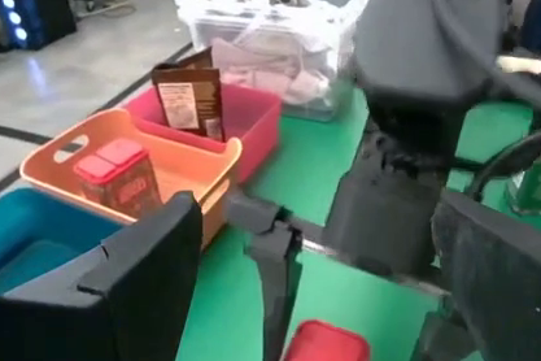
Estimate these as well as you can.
Where does the blue bin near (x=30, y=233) lie vertically with respect to the gripper's line of approach, according to the wrist camera?
A: 19.4 centimetres up B: 19.4 centimetres down

B

Where's the blue bin relative to the claw, left or right?
A: left B: right

A

How far ahead along the tool axis is the blue bin from the TCP?
A: 52.4 centimetres B: 29.3 centimetres

B

